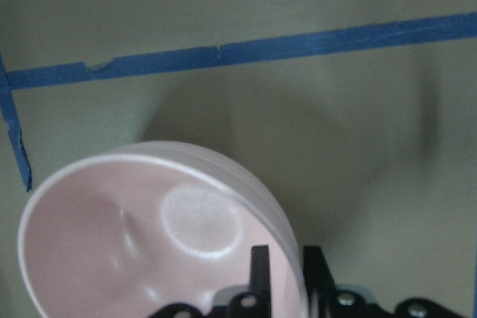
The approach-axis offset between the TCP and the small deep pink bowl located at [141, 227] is 3cm.
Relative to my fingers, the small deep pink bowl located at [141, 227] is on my left.
